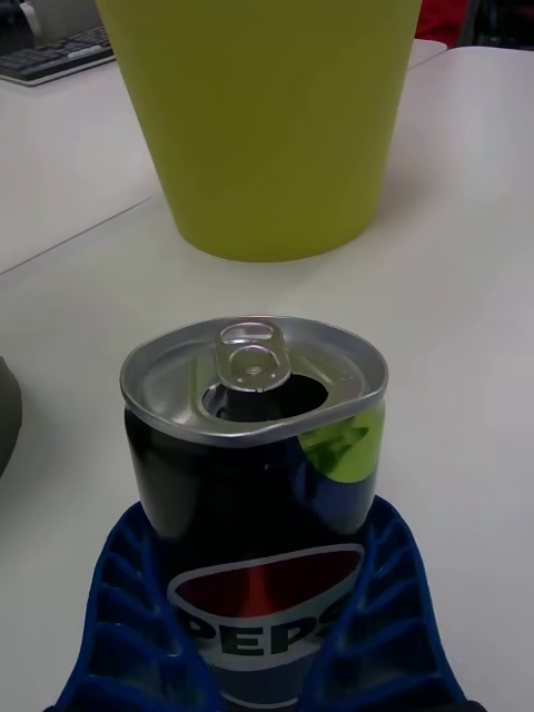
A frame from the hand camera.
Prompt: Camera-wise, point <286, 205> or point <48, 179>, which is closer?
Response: point <286, 205>

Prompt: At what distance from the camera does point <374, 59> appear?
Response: 8.6 inches

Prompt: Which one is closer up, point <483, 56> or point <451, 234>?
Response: point <451, 234>

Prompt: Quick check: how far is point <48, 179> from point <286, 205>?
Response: 10.7 inches

